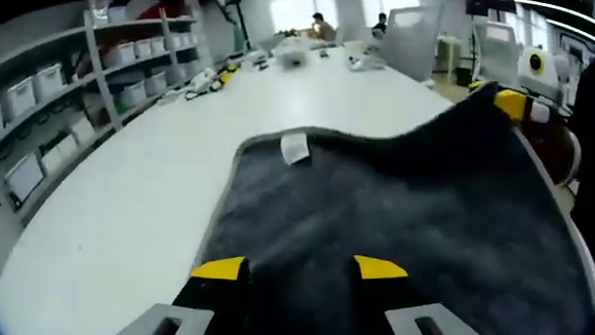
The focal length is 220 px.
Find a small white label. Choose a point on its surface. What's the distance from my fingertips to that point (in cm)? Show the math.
Where the fingertips would meet: at (291, 246), depth: about 12.4 cm
Small white label: at (292, 143), depth: about 26.8 cm
Forward = object depth - fingertip depth = 26.8 - 12.4 = 14.4 cm
Right of the fingertips: about 0.0 cm
Down from the fingertips: about -7.4 cm
Total distance = sqrt(forward^2 + right^2 + down^2) = sqrt(14.4^2 + 0.0^2 + (-7.4)^2) = 16.2 cm
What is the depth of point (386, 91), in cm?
41.3
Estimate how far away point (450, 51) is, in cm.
268.2
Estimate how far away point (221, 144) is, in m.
0.34
